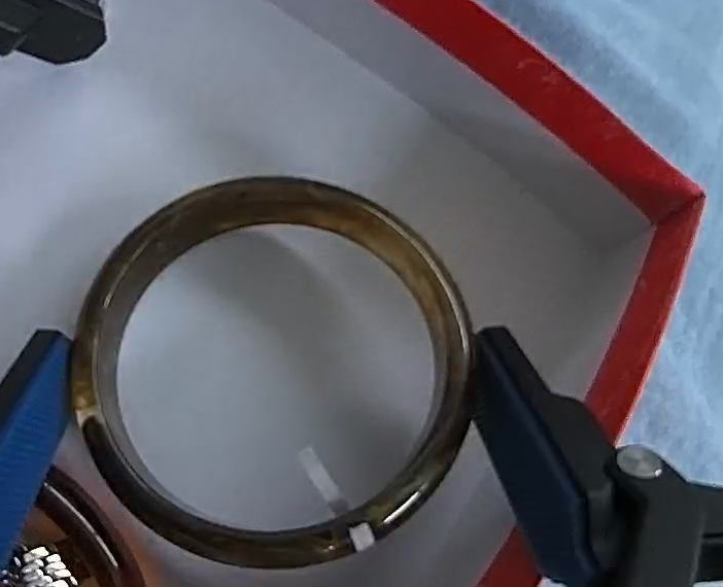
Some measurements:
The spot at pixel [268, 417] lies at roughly 126 mm from the camera.
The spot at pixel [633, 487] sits 76 mm from the camera.
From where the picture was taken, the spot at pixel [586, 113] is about 125 mm away.
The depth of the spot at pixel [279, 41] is 144 mm.
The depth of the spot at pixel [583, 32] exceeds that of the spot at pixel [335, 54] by 27 mm.
